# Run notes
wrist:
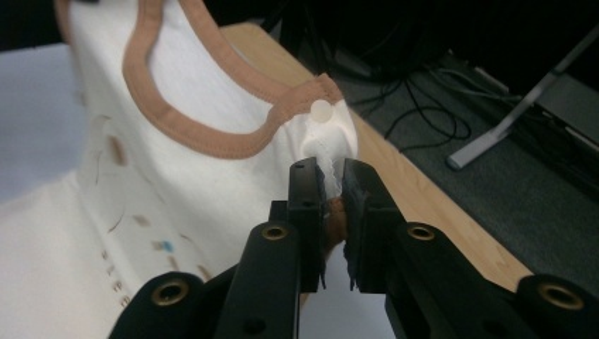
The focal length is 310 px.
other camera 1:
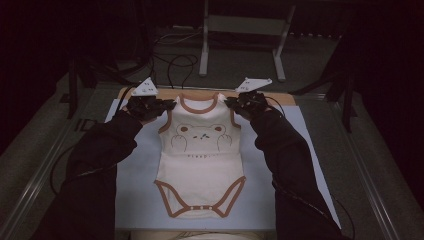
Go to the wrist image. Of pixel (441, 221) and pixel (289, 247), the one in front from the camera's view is pixel (289, 247).
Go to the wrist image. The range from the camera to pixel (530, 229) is 122.5 centimetres.
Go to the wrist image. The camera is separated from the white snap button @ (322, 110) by 9.8 centimetres.
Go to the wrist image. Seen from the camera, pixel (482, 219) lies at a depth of 121.4 centimetres.
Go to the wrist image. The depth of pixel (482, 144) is 143.1 centimetres.
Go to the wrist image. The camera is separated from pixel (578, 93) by 122.6 centimetres.
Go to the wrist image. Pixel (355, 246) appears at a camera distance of 8.0 centimetres.
